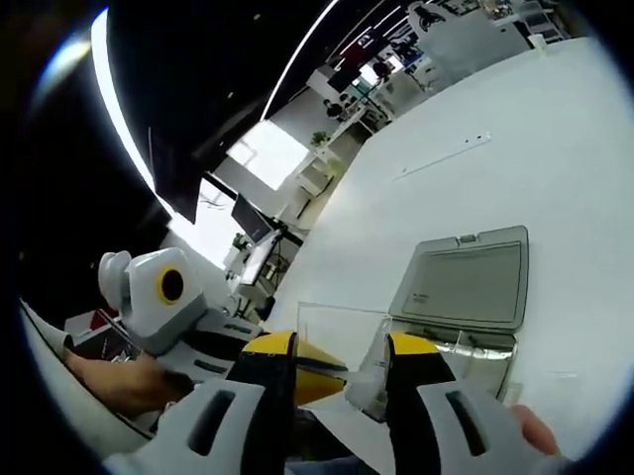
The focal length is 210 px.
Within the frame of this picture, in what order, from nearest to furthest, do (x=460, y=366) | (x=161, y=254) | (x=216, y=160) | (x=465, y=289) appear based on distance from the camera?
(x=161, y=254), (x=460, y=366), (x=465, y=289), (x=216, y=160)

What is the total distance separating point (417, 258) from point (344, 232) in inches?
13.89

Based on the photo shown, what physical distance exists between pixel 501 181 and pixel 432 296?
0.711 ft

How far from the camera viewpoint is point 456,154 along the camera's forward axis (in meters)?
0.379

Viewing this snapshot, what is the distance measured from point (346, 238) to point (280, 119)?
202.29 inches

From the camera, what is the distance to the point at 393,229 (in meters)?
0.421

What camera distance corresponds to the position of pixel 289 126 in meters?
4.566

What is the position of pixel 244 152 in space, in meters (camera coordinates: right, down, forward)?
(-2.044, -2.019, 4.164)

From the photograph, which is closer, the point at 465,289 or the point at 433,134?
the point at 465,289

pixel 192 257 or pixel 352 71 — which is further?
pixel 192 257

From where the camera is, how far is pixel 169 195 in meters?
0.839

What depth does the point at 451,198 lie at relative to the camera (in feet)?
1.067

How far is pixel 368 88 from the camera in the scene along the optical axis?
3.272 meters

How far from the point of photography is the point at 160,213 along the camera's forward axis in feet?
9.831

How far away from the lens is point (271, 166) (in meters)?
4.427

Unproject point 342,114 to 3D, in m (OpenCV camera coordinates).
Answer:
(0.197, -2.899, 4.145)

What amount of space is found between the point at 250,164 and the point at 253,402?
4901 millimetres

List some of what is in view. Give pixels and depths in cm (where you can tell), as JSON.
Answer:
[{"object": "thin clear divider sheet", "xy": [342, 332]}, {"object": "flat grey fixture", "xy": [466, 282], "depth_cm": 20.6}]
